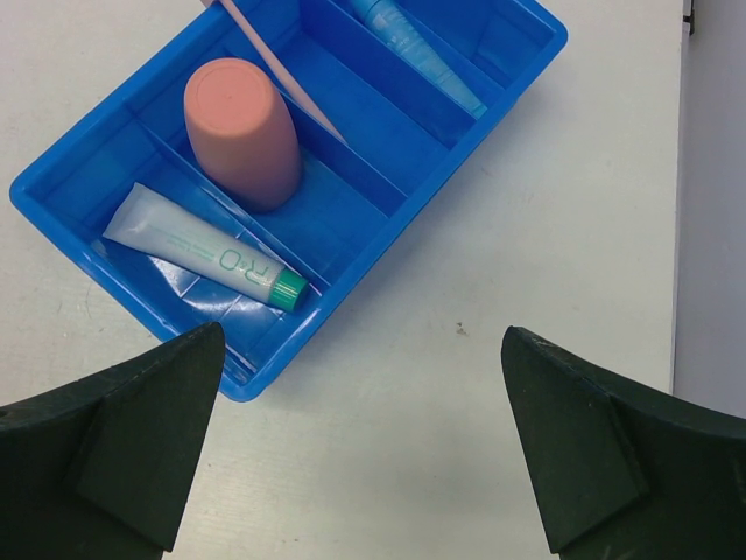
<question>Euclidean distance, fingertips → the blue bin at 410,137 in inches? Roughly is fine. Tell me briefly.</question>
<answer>approx 11in</answer>
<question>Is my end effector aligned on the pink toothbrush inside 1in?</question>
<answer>No</answer>
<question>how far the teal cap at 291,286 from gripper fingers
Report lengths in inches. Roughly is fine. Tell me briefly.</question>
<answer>7in.</answer>
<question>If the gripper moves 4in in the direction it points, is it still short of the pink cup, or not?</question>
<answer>Yes</answer>
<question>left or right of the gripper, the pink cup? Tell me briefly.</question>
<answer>Left, that's it.</answer>
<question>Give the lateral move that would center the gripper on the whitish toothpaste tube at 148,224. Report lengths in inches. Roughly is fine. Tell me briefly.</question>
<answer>Roughly 6in left.</answer>
